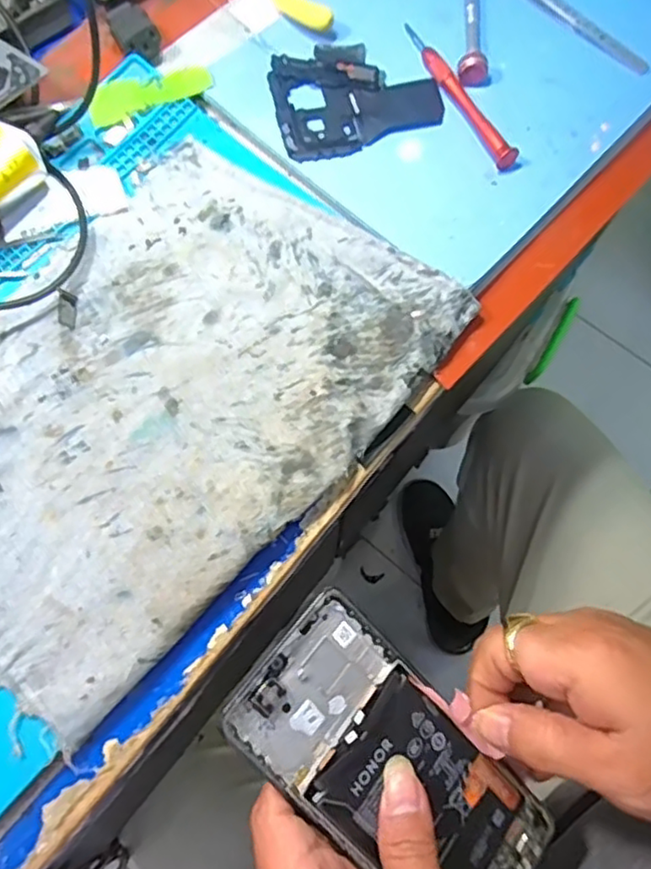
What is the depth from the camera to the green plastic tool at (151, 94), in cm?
36.9
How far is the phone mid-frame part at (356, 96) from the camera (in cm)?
37.4
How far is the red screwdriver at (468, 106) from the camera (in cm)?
37.3
